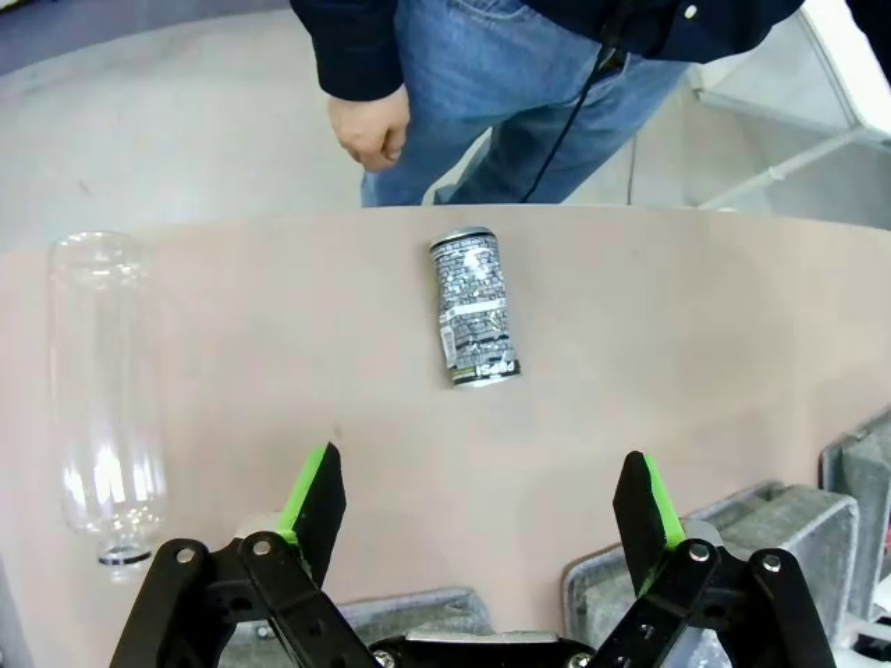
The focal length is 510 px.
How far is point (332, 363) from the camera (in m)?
0.368
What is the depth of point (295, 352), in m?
0.363
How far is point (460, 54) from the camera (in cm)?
42.2
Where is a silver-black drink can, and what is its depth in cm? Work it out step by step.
Location: (478, 344)
Opposite edges: (458, 230), (486, 382)
Size in the image = √((486 - 458)² + (382 - 230)²) = 155 px
Real size ≈ 11.0 cm
Depth = focal length · real size / size in the image = 510 · 11.0 / 155 = 36.2 cm
